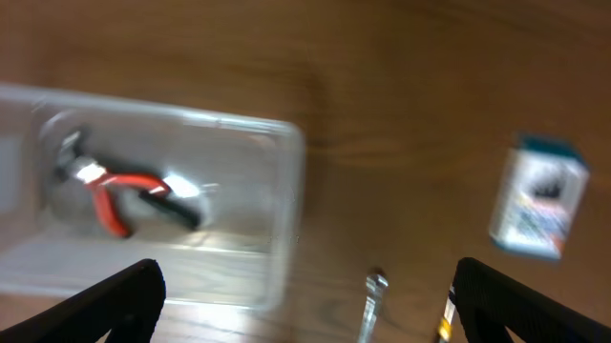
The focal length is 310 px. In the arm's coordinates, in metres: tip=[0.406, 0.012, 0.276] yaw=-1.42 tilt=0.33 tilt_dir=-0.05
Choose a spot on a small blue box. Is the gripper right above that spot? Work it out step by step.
Small blue box: pixel (537, 199)
Where the gripper would land: (288, 174)
Error right in the image ≈ 0.306 m
Error up in the image ≈ -0.029 m
Image right, in the arm's axes = (cos(yaw), sin(yaw)) = (cos(-1.42), sin(-1.42)) = (0.150, -0.989)
Image up, in the arm's axes = (-sin(yaw), cos(yaw)) = (0.989, 0.150)
Move = error right × image right + error up × image up = 0.306 × (0.150, -0.989) + (-0.029) × (0.989, 0.150) = (0.017, -0.307) m
Goal = tip + move = (0.406, 0.012) + (0.017, -0.307) = (0.423, -0.295) m
Distance to move = √(0.017² + (-0.307)²) = 0.307 m
Lined up (within 0.02 m)? 0.307 ≥ 0.02, so no
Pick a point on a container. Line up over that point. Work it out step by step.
Container: pixel (285, 219)
Where the gripper would land: (288, 174)
Error right in the image ≈ -0.004 m
Error up in the image ≈ -0.057 m
Image right, in the arm's axes = (cos(yaw), sin(yaw)) = (cos(-1.42), sin(-1.42)) = (0.150, -0.989)
Image up, in the arm's axes = (-sin(yaw), cos(yaw)) = (0.989, 0.150)
Move = error right × image right + error up × image up = -0.004 × (0.150, -0.989) + (-0.057) × (0.989, 0.150) = (-0.057, -0.005) m
Goal = tip + move = (0.406, 0.012) + (-0.057, -0.005) = (0.349, 0.007) m
Distance to move = √((-0.057)² + (-0.005)²) = 0.057 m
Lined up before the move (within 0.02 m)? 0.057 ≥ 0.02, so no
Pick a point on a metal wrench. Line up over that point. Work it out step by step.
Metal wrench: pixel (370, 305)
Where the gripper would land: (288, 174)
Error right in the image ≈ 0.110 m
Error up in the image ≈ -0.176 m
Image right, in the arm's axes = (cos(yaw), sin(yaw)) = (cos(-1.42), sin(-1.42)) = (0.150, -0.989)
Image up, in the arm's axes = (-sin(yaw), cos(yaw)) = (0.989, 0.150)
Move = error right × image right + error up × image up = 0.110 × (0.150, -0.989) + (-0.176) × (0.989, 0.150) = (-0.158, -0.135) m
Goal = tip + move = (0.406, 0.012) + (-0.158, -0.135) = (0.248, -0.123) m
Distance to move = √((-0.158)² + (-0.135)²) = 0.208 m
Lined up before the move (within 0.02 m)? 0.208 ≥ 0.02, so no
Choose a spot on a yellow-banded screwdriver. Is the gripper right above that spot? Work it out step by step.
Yellow-banded screwdriver: pixel (444, 323)
Where the gripper would land: (288, 174)
Error right in the image ≈ 0.212 m
Error up in the image ≈ -0.206 m
Image right, in the arm's axes = (cos(yaw), sin(yaw)) = (cos(-1.42), sin(-1.42)) = (0.150, -0.989)
Image up, in the arm's axes = (-sin(yaw), cos(yaw)) = (0.989, 0.150)
Move = error right × image right + error up × image up = 0.212 × (0.150, -0.989) + (-0.206) × (0.989, 0.150) = (-0.172, -0.241) m
Goal = tip + move = (0.406, 0.012) + (-0.172, -0.241) = (0.234, -0.229) m
Distance to move = √((-0.172)² + (-0.241)²) = 0.296 m
Lined up (within 0.02 m)? 0.296 ≥ 0.02, so no
